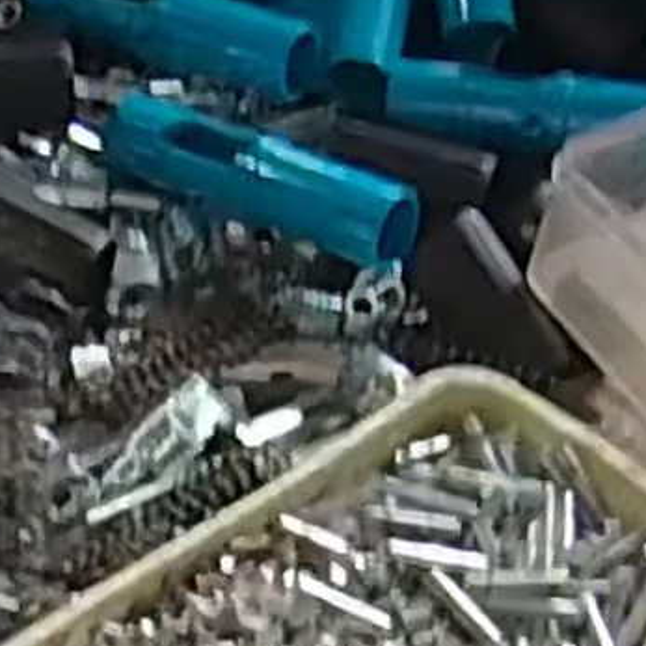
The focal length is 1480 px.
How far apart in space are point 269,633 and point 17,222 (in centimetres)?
18.5

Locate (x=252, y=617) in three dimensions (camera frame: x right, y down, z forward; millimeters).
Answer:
(-17, 72, 359)

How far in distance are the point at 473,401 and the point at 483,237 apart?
0.320ft

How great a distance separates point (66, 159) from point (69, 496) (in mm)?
162

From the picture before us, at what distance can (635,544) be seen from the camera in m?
0.392

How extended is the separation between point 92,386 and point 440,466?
127 mm

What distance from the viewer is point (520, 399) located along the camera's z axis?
0.421 meters

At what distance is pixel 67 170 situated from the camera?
0.556 meters

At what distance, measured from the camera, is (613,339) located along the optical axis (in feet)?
1.569

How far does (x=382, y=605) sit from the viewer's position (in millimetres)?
375

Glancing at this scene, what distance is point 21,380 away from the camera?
18.97 inches

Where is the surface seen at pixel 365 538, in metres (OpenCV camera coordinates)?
(0.011, 0.058, 0.393)

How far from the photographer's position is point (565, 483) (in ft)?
1.346

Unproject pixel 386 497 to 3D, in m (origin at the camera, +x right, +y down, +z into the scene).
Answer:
(0.018, 0.049, 0.412)

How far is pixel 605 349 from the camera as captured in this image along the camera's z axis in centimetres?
48.0

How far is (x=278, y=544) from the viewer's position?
1.280 feet

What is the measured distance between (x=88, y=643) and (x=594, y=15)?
382mm
